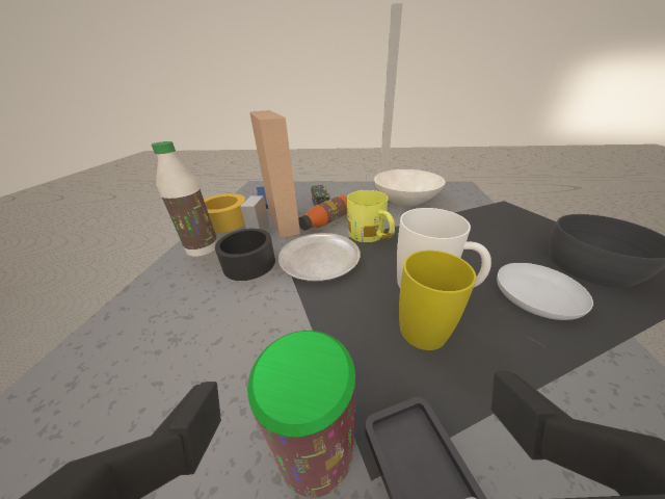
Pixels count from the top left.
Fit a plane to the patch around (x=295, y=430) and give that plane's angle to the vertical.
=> 43 deg.
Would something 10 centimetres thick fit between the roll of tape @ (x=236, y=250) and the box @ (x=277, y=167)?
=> No.
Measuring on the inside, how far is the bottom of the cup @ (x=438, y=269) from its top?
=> 10 centimetres.
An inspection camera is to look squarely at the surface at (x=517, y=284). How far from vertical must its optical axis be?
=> 0 deg.
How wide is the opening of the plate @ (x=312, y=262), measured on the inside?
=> 14 centimetres.
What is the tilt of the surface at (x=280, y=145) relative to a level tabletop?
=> 90 deg.
